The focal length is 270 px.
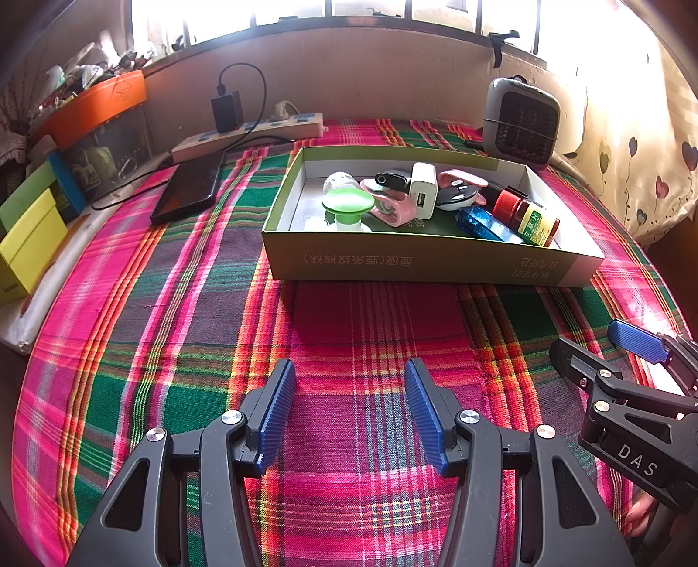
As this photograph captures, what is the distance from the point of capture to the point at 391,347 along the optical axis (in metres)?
0.134

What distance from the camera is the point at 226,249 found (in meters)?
0.186

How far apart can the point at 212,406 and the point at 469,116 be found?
595mm

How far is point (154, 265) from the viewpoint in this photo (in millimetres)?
180

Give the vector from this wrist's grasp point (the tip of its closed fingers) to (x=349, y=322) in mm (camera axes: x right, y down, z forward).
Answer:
(1, -21, 14)

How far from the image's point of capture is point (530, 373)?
0.120 metres

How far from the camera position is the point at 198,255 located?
7.26 inches

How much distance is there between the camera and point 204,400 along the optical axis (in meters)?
0.115

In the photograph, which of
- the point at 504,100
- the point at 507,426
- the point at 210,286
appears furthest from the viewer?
the point at 504,100

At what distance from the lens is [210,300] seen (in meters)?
0.155

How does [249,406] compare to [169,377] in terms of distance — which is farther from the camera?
[169,377]

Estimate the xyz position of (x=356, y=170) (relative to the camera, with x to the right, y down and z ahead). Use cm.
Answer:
(0.7, -12.2, 24.0)

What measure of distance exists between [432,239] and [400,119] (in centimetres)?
41.6

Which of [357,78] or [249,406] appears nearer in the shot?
[249,406]

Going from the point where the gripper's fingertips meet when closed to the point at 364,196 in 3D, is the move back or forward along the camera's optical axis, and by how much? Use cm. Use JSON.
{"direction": "forward", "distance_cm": 3.1}

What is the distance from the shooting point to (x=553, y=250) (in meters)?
0.130

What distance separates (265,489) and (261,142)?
41.7 centimetres

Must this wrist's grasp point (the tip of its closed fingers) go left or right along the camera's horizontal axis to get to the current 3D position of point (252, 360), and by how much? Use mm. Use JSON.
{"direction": "left", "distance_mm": 49}

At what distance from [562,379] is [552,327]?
0.037 metres

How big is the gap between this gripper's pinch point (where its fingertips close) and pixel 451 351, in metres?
0.054

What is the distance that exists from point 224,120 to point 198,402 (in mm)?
411

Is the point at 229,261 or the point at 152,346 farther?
the point at 229,261

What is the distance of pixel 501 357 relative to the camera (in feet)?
0.418

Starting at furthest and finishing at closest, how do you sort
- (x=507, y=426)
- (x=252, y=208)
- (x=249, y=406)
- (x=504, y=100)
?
(x=504, y=100) → (x=252, y=208) → (x=507, y=426) → (x=249, y=406)

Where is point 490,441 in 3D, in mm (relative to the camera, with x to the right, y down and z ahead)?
(41, 42, 62)

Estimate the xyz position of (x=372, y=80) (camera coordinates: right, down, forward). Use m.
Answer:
(0.043, -0.390, 0.369)

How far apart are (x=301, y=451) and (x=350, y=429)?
24 millimetres
